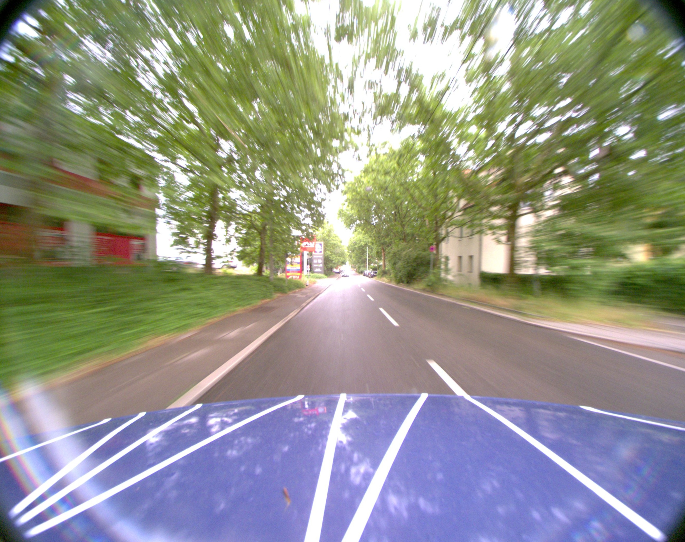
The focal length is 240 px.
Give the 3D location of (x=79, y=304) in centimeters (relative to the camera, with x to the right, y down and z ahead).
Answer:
(-481, 56, 438)

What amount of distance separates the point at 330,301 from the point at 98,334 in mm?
9932

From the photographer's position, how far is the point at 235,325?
7148mm

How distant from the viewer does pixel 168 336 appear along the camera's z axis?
17.5 ft

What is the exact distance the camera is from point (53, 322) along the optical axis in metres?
3.84

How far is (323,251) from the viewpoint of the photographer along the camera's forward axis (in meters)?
50.3

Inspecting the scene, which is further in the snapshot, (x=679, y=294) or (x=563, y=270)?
(x=679, y=294)

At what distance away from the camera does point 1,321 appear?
11.5 ft

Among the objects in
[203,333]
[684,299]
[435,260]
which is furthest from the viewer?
[435,260]

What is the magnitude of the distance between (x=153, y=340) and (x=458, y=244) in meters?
25.8

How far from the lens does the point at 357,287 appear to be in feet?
78.9

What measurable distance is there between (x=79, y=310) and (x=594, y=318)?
38.1 ft

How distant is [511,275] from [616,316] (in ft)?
11.4

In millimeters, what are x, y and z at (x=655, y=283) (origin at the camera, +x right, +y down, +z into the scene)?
(12512, 408, 9676)

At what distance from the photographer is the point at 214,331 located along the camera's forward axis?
6381mm

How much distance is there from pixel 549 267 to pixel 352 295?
11.1 m

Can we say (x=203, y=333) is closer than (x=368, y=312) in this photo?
Yes

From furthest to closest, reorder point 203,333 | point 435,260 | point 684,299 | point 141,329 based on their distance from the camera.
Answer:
1. point 435,260
2. point 684,299
3. point 203,333
4. point 141,329

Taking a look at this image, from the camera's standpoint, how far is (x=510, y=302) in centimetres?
871

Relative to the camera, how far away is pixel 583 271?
20.0ft

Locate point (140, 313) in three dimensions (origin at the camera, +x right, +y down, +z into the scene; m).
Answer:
(-4.48, 0.88, 5.29)

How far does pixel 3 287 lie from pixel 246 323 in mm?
4592

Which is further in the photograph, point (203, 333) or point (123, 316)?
point (203, 333)
